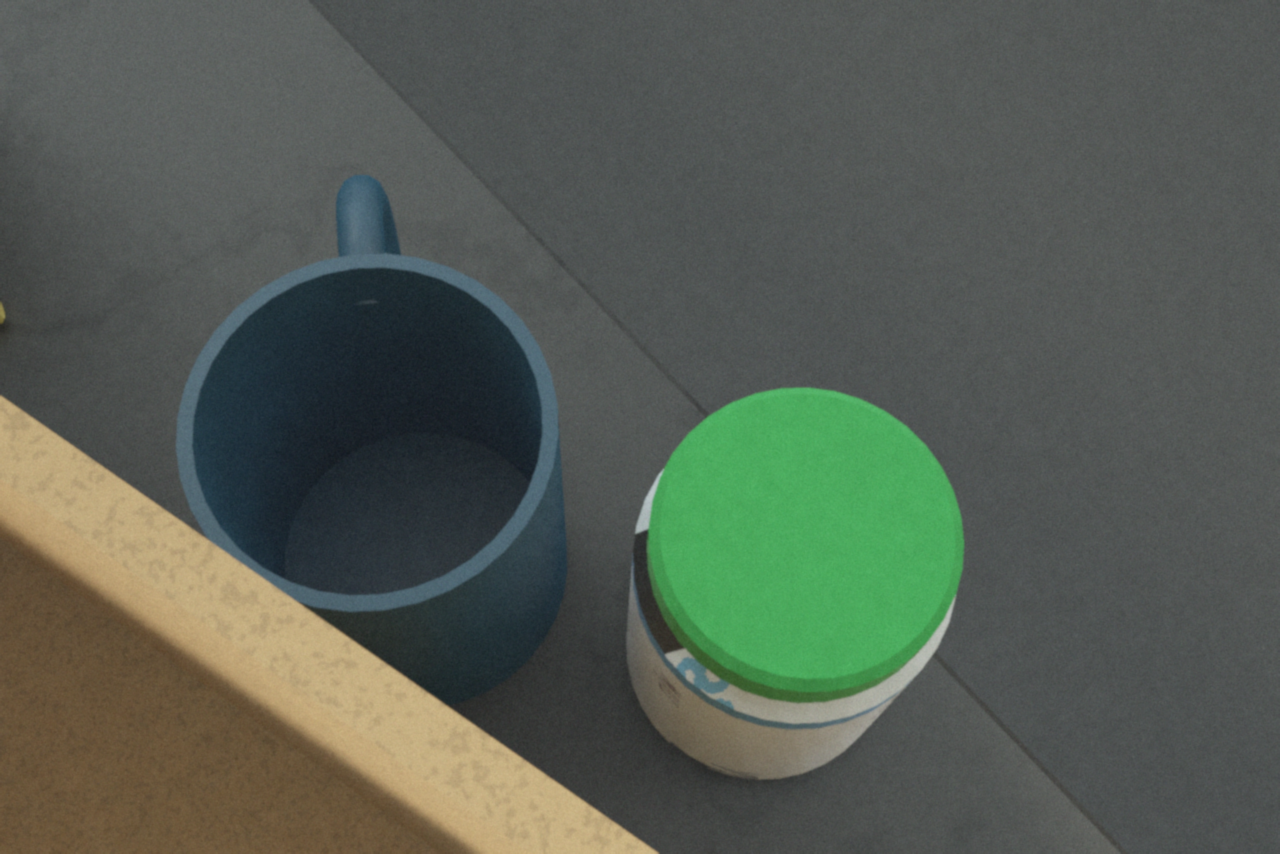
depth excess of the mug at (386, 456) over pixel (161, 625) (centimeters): 15.9
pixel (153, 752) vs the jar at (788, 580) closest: jar at (788, 580)
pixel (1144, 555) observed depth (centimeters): 128.1
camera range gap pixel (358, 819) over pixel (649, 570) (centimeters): 7.1
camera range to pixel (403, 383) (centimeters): 37.8
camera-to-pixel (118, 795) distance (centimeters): 37.9
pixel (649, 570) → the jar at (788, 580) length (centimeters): 2.7
